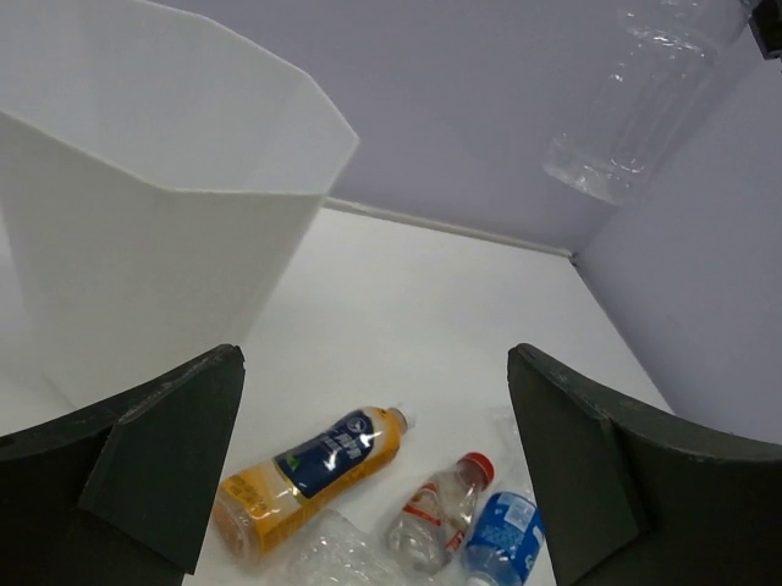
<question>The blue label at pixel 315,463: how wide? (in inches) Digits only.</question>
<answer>1.5</answer>
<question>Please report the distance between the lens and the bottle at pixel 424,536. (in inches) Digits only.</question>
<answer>16.4</answer>
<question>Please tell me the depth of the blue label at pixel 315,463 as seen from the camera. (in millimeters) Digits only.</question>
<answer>405</answer>
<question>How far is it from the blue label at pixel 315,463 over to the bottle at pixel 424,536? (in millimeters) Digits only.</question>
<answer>116</answer>
